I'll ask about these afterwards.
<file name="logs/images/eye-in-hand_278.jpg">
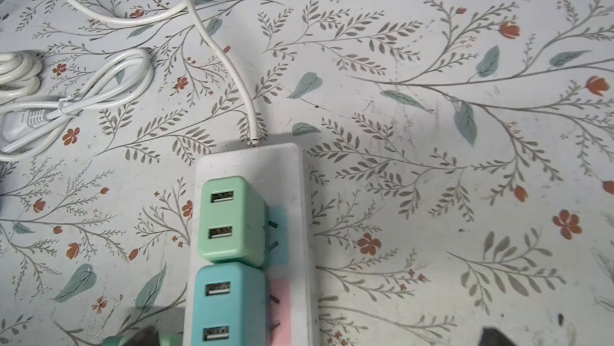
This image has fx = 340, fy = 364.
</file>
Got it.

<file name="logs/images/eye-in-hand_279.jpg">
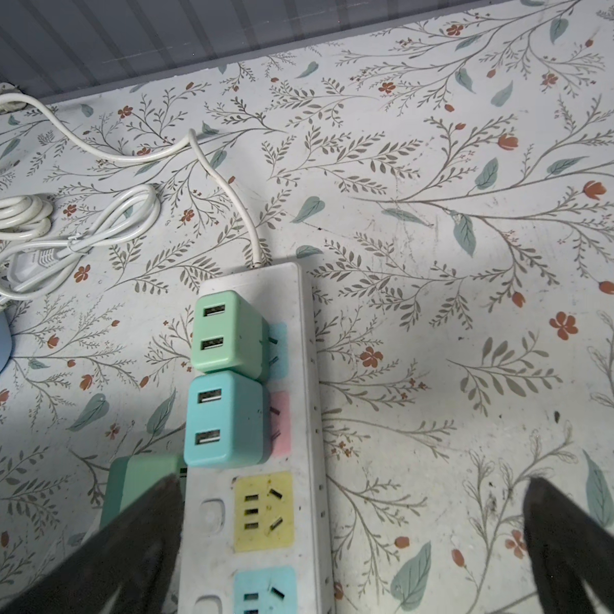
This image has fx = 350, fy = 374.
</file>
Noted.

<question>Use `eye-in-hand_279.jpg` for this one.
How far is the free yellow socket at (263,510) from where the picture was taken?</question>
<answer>Maybe 190 mm.</answer>
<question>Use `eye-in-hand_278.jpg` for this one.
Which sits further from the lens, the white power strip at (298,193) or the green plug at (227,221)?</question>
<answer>It's the white power strip.</answer>
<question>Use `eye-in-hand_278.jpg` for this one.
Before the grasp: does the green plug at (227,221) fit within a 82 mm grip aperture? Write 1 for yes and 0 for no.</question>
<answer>1</answer>
